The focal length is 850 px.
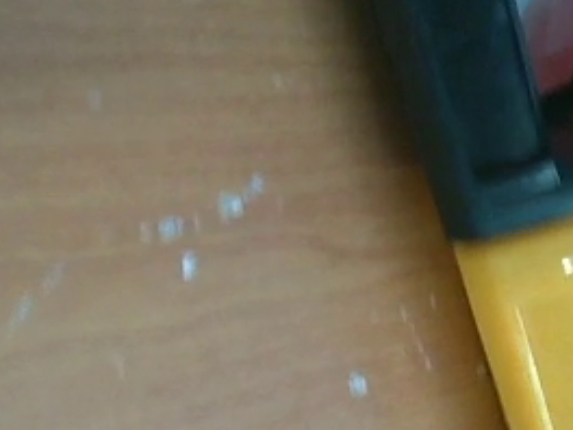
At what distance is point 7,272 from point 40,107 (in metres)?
0.031

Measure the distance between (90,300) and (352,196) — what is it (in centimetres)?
7.6

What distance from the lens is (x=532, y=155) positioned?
0.628 feet

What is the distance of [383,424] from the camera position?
22.1cm

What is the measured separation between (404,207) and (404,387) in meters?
0.049

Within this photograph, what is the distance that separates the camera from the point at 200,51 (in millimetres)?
188

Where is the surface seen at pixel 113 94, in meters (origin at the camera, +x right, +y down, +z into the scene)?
(-0.034, -0.023, 0.174)

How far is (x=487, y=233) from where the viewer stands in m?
0.196

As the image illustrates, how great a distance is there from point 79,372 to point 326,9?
4.13 inches

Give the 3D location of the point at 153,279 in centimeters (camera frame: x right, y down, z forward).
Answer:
(-2.8, 1.4, 17.8)

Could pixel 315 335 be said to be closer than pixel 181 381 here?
No

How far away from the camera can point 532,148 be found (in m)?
0.191

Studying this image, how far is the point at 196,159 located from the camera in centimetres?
18.6

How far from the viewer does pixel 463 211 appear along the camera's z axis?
0.197m

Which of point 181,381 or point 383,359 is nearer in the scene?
point 181,381

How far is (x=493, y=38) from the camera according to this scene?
0.606 ft

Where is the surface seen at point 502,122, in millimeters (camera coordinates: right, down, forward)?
(48, -20, 190)

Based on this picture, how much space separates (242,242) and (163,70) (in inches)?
1.59

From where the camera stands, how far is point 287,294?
201 mm

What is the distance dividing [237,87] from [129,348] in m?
0.062
